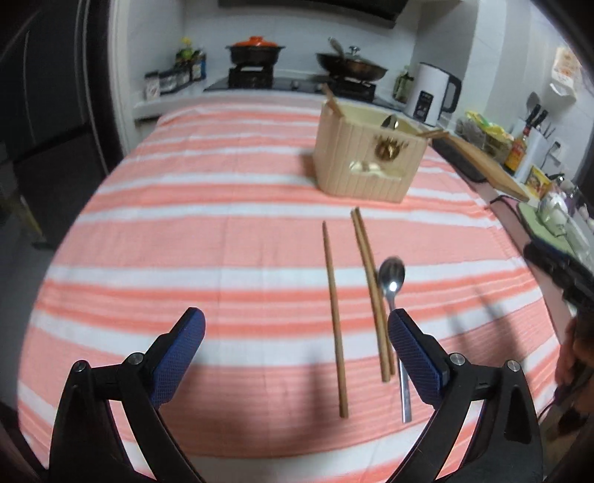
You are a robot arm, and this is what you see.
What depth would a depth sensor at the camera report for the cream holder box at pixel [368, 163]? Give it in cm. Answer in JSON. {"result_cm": 30.5}
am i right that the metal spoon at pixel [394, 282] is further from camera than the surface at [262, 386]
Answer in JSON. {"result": true}
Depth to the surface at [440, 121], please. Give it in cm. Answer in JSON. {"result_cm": 76.7}
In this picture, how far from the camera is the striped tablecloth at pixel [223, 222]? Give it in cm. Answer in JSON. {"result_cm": 28.2}
